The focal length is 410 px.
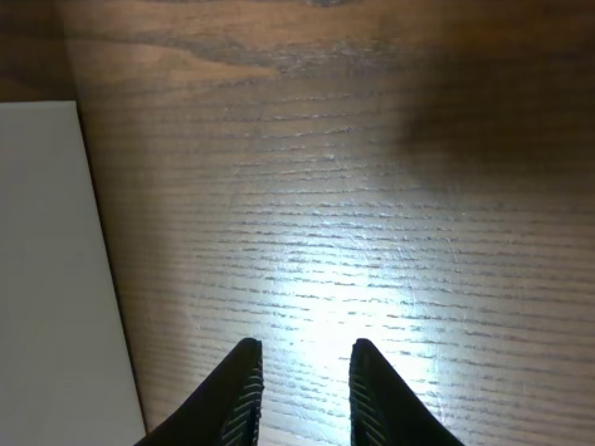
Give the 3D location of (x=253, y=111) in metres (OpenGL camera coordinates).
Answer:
(-0.016, 0.040, -0.145)

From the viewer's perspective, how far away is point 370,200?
0.463 ft

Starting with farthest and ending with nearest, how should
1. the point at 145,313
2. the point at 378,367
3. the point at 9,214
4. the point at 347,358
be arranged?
1. the point at 145,313
2. the point at 347,358
3. the point at 9,214
4. the point at 378,367

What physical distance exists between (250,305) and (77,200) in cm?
8.3

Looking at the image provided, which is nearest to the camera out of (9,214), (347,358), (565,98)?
(565,98)

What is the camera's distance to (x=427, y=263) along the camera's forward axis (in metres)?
0.141

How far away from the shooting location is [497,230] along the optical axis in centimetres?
13.1

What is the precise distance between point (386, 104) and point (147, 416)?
0.622 feet

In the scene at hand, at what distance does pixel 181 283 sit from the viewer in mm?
177

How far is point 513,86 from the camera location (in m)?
0.118

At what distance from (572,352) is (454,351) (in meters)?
0.037

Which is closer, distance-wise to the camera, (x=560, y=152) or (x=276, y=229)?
(x=560, y=152)

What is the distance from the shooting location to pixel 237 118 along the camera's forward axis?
14.8 cm

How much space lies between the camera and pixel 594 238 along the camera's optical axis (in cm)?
12.3

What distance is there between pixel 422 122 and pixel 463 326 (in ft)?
0.238

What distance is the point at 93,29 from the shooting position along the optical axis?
15.5cm

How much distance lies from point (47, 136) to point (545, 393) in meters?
0.204

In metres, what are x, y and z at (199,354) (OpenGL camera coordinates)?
(-0.045, -0.060, -0.186)

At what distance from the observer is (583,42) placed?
0.110 metres

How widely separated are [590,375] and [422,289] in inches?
2.42

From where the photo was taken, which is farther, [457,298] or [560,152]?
[457,298]

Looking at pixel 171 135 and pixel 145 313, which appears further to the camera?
pixel 145 313

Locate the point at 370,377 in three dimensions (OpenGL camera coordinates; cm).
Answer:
(1.4, -2.9, -7.6)
